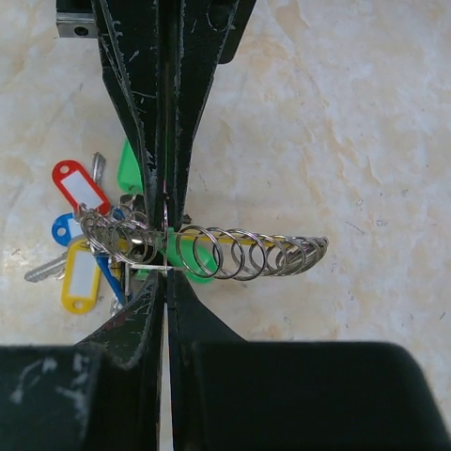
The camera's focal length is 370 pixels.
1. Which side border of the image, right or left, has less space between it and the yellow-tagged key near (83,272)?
left
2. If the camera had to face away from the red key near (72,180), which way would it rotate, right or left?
right
